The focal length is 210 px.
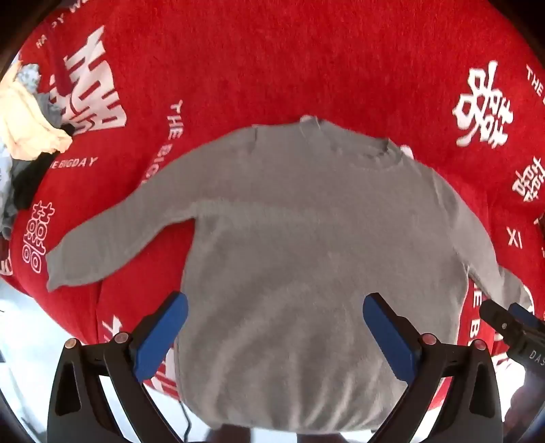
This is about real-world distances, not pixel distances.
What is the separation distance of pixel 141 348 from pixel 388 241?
0.227m

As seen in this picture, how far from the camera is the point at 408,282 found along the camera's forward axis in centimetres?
18.3

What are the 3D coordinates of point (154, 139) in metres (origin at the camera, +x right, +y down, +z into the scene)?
(-0.187, -0.145, 0.274)

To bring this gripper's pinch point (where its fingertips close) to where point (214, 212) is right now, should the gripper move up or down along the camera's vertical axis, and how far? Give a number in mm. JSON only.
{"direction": "up", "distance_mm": 54}

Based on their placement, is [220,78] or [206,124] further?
[206,124]

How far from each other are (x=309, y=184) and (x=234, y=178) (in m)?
0.086

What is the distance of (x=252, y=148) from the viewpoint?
24.5 cm

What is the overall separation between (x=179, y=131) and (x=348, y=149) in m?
0.233

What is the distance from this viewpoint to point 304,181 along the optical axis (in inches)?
9.00

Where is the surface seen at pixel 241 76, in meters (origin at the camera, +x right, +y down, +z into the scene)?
(-0.031, -0.162, 0.175)

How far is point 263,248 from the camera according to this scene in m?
0.207

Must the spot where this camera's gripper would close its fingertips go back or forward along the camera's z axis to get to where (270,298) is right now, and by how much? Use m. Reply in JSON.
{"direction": "forward", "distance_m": 0.055}

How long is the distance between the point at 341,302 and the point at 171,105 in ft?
1.006

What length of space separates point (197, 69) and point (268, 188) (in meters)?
0.163

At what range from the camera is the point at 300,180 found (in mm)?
229

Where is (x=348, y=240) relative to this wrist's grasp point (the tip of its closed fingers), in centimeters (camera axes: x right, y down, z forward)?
(8.0, -2.4, 7.3)

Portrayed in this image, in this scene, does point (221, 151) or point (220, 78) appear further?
point (221, 151)

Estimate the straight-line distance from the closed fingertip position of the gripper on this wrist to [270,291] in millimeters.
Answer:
62

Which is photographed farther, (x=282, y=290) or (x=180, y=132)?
(x=180, y=132)

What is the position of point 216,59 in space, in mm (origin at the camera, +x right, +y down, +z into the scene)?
(-56, -176, 157)

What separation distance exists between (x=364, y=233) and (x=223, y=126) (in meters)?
0.213

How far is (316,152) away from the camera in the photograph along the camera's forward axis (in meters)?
0.237

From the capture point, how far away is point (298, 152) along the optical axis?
0.240 m

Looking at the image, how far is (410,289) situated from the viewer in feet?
0.591

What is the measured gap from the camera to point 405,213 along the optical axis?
0.206m
